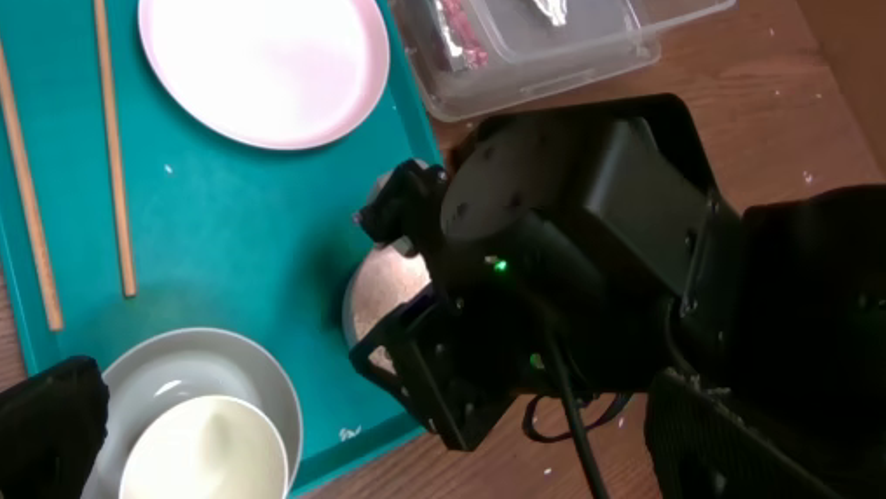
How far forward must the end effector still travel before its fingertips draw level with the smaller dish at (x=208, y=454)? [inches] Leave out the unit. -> 4.4
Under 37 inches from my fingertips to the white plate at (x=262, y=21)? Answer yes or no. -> yes
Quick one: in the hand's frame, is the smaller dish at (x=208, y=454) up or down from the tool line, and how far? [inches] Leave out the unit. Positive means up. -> -6.3
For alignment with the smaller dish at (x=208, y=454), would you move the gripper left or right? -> left
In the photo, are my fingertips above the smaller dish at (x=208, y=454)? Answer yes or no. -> yes
